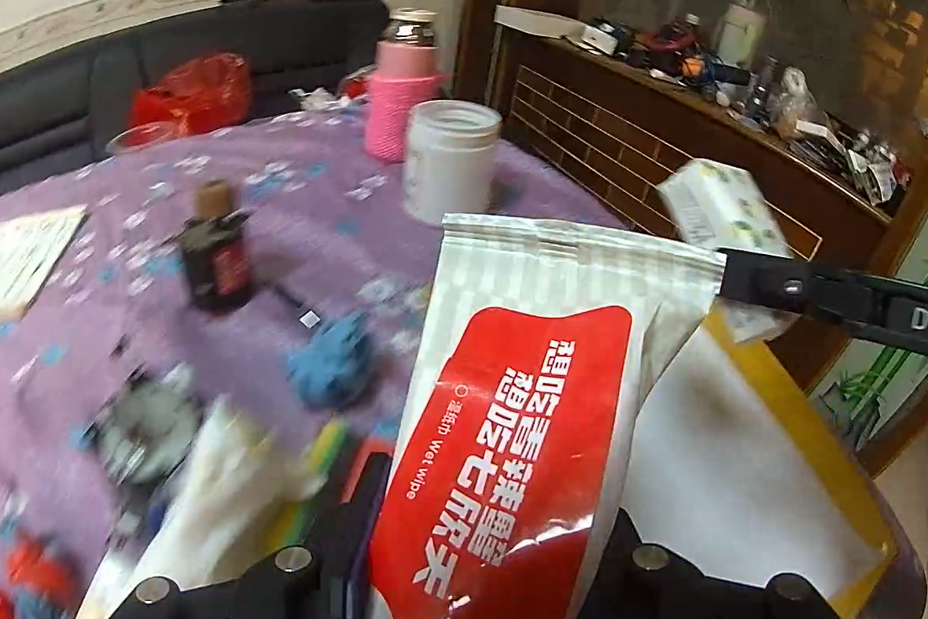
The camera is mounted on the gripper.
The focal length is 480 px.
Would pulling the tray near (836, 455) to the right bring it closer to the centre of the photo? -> no
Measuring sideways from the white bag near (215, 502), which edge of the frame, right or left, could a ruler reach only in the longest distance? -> right
